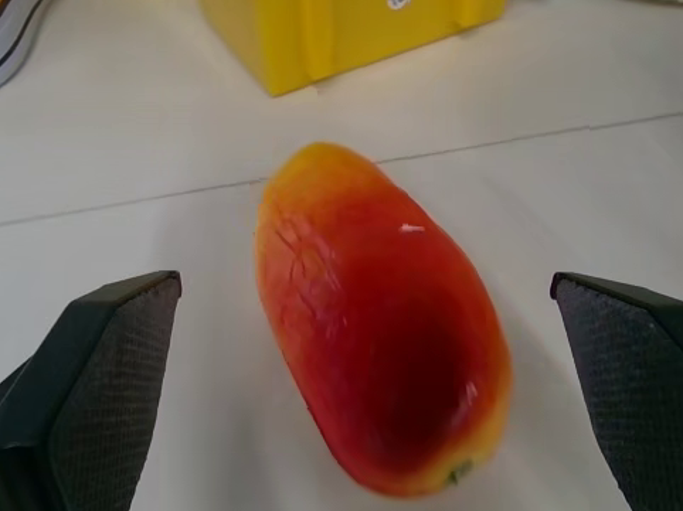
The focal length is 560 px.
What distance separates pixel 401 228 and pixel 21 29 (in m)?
0.27

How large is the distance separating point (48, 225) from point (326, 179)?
0.401ft

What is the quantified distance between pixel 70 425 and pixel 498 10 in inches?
11.95

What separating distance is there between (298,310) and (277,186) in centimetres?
4.8

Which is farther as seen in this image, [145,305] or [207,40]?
[207,40]

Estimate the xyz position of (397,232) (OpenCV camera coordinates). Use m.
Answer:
(0.015, -0.006, 0.149)

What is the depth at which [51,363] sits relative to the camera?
6.5 centimetres

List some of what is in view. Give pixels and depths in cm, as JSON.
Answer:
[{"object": "mango", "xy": [379, 320], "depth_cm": 13.4}]

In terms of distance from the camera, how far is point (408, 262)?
0.14m

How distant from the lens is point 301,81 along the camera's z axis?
0.27 metres

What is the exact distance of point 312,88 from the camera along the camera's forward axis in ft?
0.89

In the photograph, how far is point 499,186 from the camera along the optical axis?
0.733 ft

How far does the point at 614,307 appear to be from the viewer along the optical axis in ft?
0.28

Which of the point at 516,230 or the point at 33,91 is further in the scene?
the point at 33,91

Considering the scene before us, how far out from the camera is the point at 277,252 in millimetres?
162

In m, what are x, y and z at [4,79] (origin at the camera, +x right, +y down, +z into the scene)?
(-0.180, -0.094, 0.288)

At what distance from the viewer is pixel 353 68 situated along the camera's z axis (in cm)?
27.8

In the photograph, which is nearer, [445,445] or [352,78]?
[445,445]
